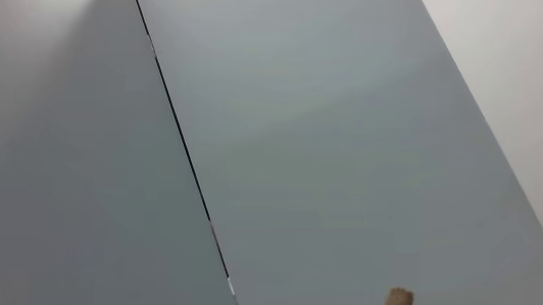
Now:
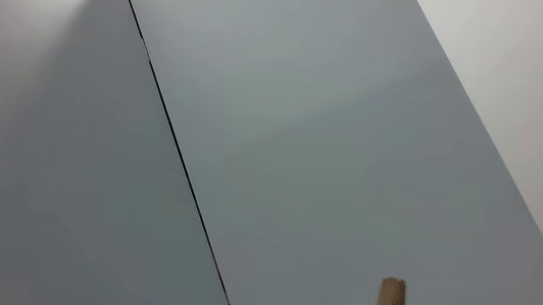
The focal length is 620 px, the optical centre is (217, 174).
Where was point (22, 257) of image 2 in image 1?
[34, 252]
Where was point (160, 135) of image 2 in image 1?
[166, 131]
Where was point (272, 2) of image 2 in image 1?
out of view
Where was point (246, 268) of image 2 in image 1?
[252, 263]
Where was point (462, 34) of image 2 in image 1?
[467, 28]
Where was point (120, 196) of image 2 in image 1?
[128, 192]
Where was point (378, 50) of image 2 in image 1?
[381, 46]
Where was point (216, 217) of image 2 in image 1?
[222, 212]
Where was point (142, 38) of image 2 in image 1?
[148, 35]
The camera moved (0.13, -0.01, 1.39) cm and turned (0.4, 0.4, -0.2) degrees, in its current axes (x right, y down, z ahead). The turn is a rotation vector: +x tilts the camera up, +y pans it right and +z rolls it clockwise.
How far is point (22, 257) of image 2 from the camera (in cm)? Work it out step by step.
Same point in image 1: (34, 252)
Lens distortion: small
With the camera's turn undone = (34, 252) rotated by (-0.4, -0.4, 0.2) degrees = (29, 256)
Disparity in x = 29 - 22 = 7 px, too small to triangulate
Estimated depth ≈ 67.3 cm
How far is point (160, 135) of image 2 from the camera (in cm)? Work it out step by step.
Same point in image 1: (166, 131)
Lens distortion: small
With the camera's turn undone = (166, 131) rotated by (-0.4, -0.4, 0.2) degrees = (162, 135)
Disparity in x = 162 - 160 = 2 px, too small to triangulate
Estimated depth ≈ 105.3 cm
